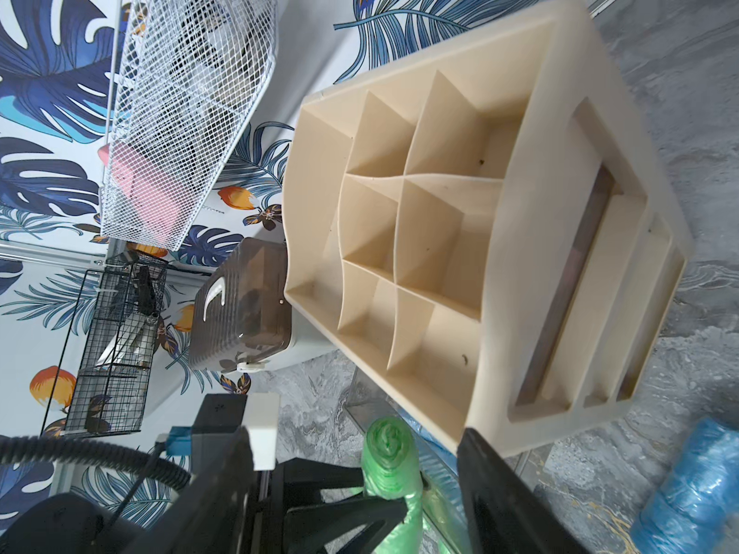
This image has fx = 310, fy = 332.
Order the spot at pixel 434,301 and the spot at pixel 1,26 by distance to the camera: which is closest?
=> The spot at pixel 434,301 is nearer the lens.
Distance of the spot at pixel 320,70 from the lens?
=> Maybe 430 mm.
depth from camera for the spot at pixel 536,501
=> About 68 mm from the camera.
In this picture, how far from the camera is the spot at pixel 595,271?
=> Its depth is about 164 mm.
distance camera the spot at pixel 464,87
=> That's 148 mm.
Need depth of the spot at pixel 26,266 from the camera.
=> The camera is 674 mm from the spot at pixel 26,266.
